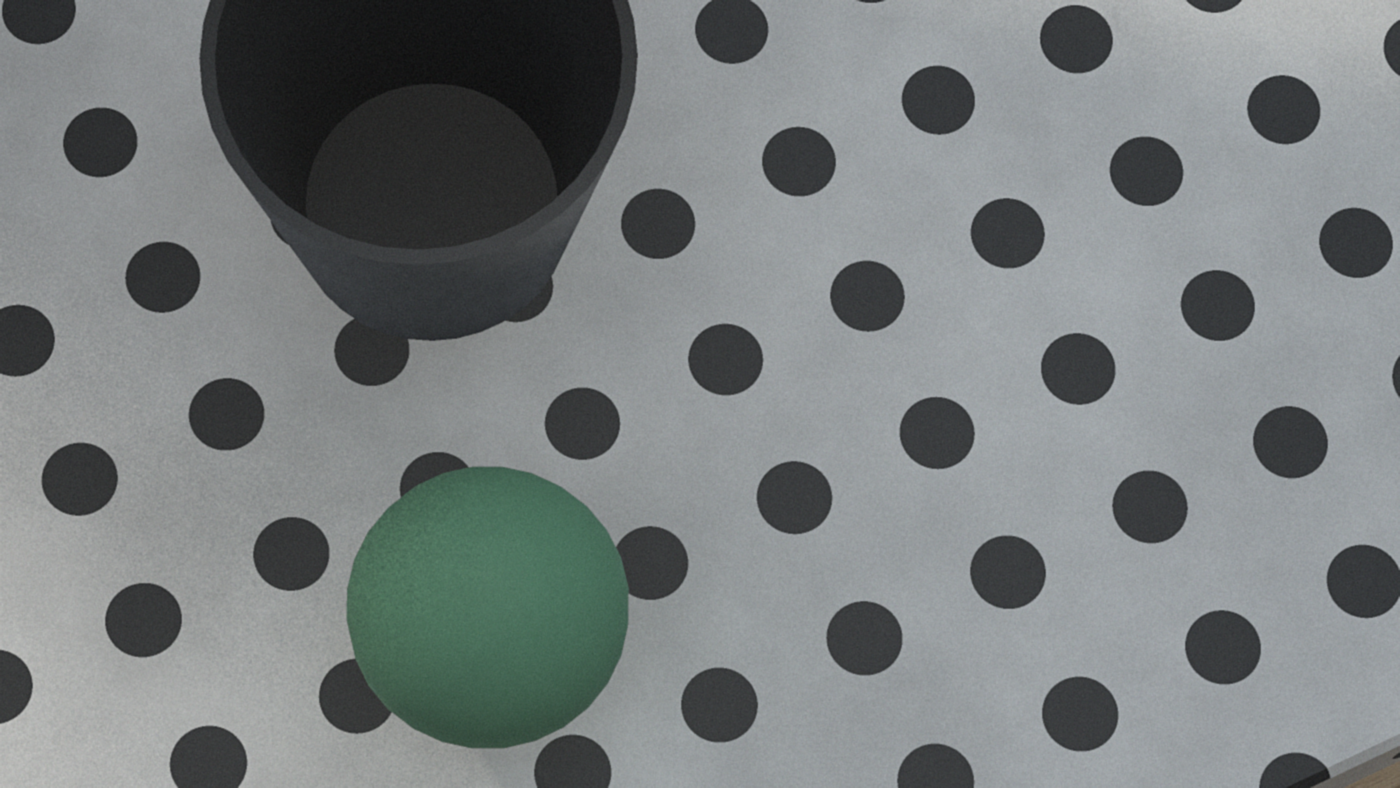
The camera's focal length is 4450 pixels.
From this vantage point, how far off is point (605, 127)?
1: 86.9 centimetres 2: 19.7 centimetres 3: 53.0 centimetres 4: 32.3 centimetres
1
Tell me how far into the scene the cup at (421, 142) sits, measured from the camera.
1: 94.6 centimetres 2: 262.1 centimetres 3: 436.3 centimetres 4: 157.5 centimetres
1
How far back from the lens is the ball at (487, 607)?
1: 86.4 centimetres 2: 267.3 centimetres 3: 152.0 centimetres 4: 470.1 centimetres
1
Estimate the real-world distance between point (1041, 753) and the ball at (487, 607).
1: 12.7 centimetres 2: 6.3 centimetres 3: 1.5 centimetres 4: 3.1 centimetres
1
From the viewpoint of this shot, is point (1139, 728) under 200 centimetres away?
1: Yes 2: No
1
